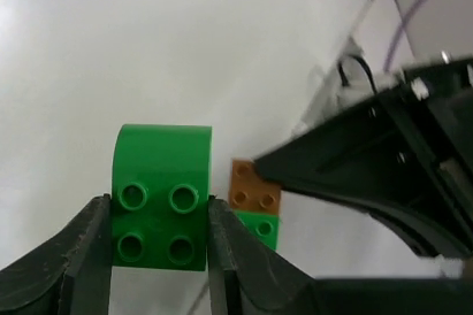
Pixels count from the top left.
Operator: Would shifting the orange-brown brick located at (252, 193) a little to the left in the picture bring it closer to the green brick located at (160, 182) there?
Robot: yes
Operator: If this photo were mirrored left to right, would the green brick located at (160, 182) end up on the left half?
Robot: no
Operator: If a cord tied at the lens exactly reached the orange-brown brick located at (252, 193), would it be too short for the green brick located at (160, 182)?
Robot: no
Operator: Suppose the green brick located at (160, 182) and the orange-brown brick located at (252, 193) were shifted, keeping their distances from the camera, so it looked straight through both. Which would be in front, the green brick located at (160, 182) or the orange-brown brick located at (252, 193)?
Robot: the green brick
